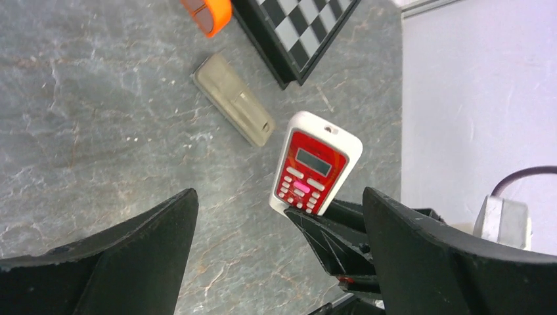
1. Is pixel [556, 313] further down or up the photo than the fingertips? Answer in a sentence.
Pixel [556, 313] is further down in the photo.
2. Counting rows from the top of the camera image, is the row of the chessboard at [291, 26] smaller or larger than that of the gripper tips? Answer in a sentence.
The row number is smaller for the chessboard at [291, 26].
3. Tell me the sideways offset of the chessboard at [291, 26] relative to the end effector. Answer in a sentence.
Lining my fingers up with the chessboard takes a sideways move of 16 mm to the right.
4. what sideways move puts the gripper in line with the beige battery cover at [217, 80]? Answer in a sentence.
Laterally, the beige battery cover lies away from the gripper tips by 74 mm to the left.
